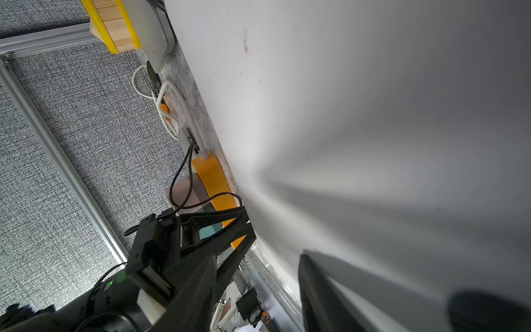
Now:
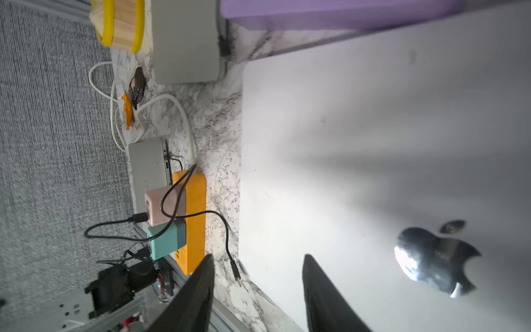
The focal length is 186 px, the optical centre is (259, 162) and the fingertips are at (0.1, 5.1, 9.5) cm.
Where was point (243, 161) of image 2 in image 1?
[221, 142]
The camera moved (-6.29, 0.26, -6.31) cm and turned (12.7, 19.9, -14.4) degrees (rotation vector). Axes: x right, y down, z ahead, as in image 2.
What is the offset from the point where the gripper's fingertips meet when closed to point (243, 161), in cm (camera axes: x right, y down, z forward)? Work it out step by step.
In image 1: (221, 142)
Lens distortion: small
Corrected for the turn = (221, 142) rotated by (-12.7, -19.9, 14.4) degrees = (148, 164)
Parallax in x = 148 - 243 = -95 px
Pixels from centre = 148 - 259 = -111 px
Depth = (focal length * move right - pixels from centre * move ahead) / parallax = (186 * (-6.29) - (-111) * (-6.31)) / (-95) = (-1169.94 - 700.41) / (-95) = -1870.35 / (-95) = 19.7 cm
Right of the camera = (x - centre x) * depth / focal length = (243 - 259) * 19.7 / 186 = -1.7 cm
Down from the camera = (y - centre y) * depth / focal length = (161 - 162) * 19.7 / 186 = -0.1 cm
Offset = (right, down, depth) - fingertips = (-1.7, -0.1, 19.7) - (0.1, 5.1, 9.5) = (-1.8, -5.2, 10.2) cm
Between the fingers? no
